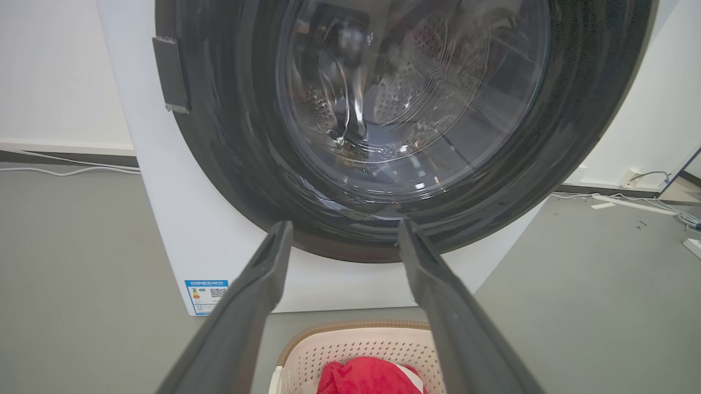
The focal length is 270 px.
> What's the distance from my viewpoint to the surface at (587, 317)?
approximately 54.9 centimetres
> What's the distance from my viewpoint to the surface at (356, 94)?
approximately 30.2 centimetres
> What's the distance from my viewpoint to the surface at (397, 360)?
approximately 40.5 centimetres
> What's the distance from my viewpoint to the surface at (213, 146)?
approximately 26.8 centimetres
